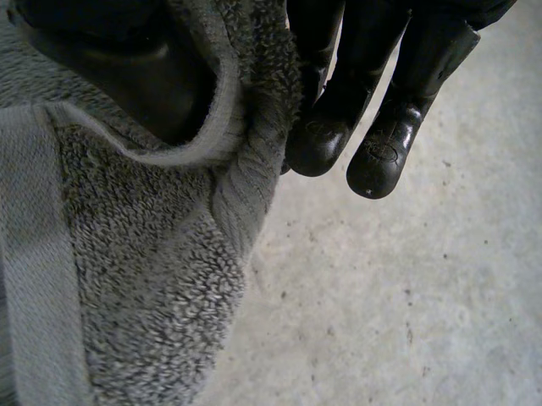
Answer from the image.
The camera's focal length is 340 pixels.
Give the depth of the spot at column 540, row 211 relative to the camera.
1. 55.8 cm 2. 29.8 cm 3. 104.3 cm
2.

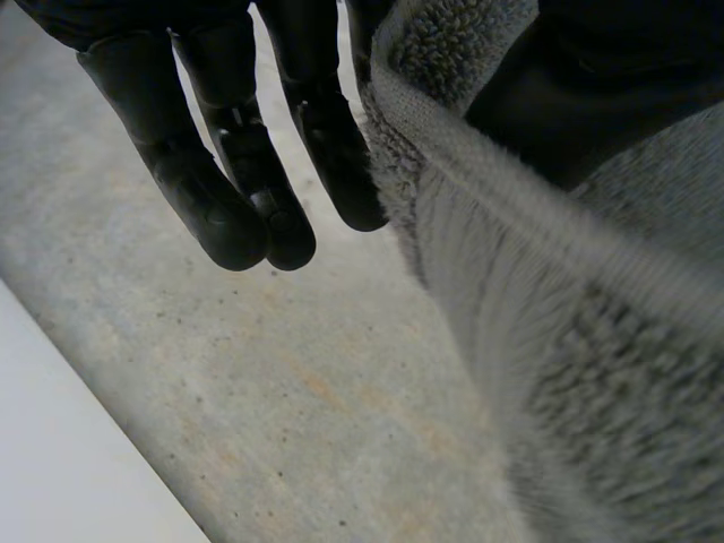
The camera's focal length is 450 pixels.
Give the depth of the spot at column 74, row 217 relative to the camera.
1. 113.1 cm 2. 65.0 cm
2.

